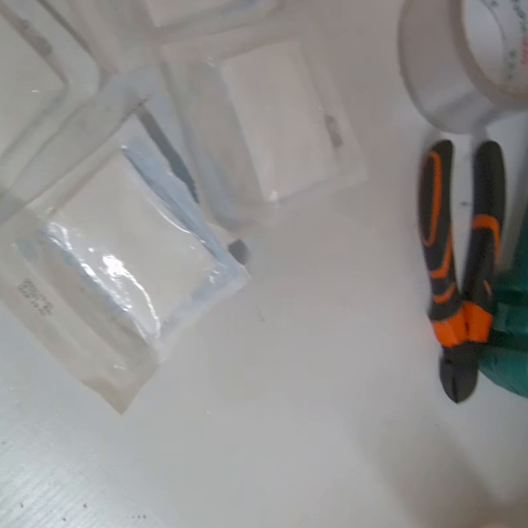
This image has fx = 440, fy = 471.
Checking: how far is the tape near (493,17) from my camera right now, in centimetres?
Roughly 29.1 centimetres.
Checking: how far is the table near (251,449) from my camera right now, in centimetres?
Roughly 26.1 centimetres.
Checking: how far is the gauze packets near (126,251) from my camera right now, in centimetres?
Roughly 23.2 centimetres.
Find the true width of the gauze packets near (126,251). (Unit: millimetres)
Around 103 millimetres, I'd say.
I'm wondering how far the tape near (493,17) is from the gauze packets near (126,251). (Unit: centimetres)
About 27.8 centimetres.
